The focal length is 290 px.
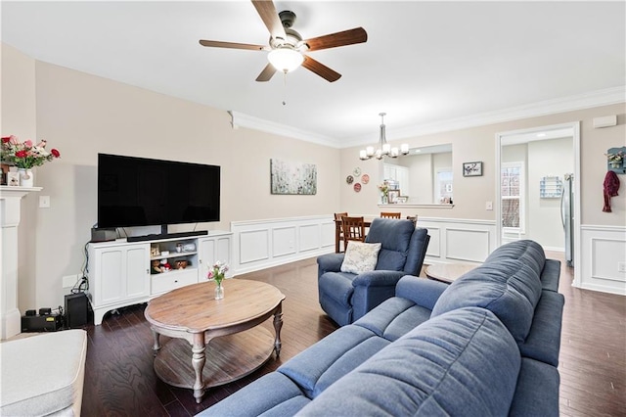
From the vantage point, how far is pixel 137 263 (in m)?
3.19

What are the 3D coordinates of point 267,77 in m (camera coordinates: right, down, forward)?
(-0.43, -1.23, 2.71)

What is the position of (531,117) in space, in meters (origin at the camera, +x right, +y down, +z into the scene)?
(3.36, -1.39, 4.41)

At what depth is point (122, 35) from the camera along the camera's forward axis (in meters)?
2.54

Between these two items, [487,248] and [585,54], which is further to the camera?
[487,248]

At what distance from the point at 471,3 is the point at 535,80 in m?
2.03

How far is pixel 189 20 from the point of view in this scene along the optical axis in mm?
2322

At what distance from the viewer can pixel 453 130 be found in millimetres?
5191

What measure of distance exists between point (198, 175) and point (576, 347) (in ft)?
14.4

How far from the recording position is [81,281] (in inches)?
126

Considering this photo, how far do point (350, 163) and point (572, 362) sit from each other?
5150 mm

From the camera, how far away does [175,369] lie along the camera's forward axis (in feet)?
7.02

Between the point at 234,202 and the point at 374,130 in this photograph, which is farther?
the point at 374,130

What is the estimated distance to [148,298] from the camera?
3283mm

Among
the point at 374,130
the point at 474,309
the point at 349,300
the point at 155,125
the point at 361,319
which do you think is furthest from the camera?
the point at 374,130

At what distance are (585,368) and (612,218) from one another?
112 inches

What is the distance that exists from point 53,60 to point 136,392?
332cm

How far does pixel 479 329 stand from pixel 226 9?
2.59 metres

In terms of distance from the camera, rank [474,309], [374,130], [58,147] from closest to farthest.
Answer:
[474,309]
[58,147]
[374,130]

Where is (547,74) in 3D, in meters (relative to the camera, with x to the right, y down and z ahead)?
(2.71, -1.55, 3.32)

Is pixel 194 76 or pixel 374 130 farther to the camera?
pixel 374 130

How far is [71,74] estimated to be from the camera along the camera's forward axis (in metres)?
3.16

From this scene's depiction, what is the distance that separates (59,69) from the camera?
308cm
